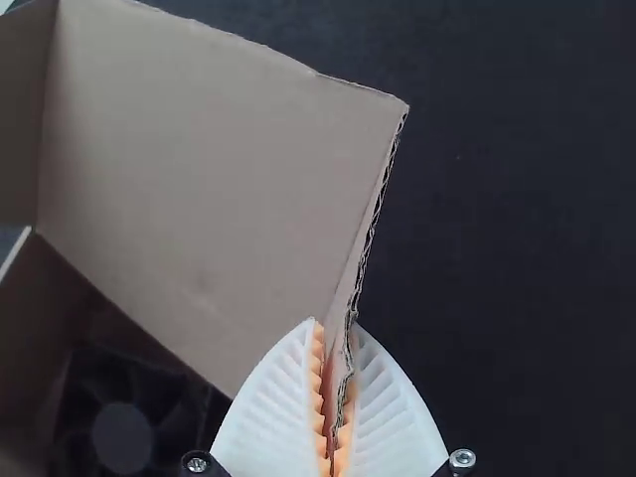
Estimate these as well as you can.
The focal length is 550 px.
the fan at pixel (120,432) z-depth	28.3cm
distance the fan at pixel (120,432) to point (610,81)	40.9cm
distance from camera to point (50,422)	30.2cm
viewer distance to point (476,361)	28.5cm
